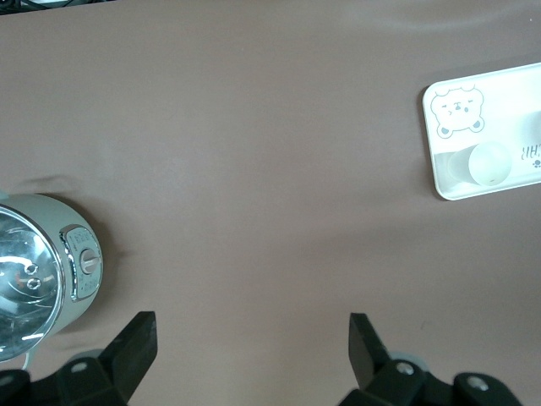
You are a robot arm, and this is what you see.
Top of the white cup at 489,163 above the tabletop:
83mm.
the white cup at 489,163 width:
67mm.
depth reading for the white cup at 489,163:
541mm.
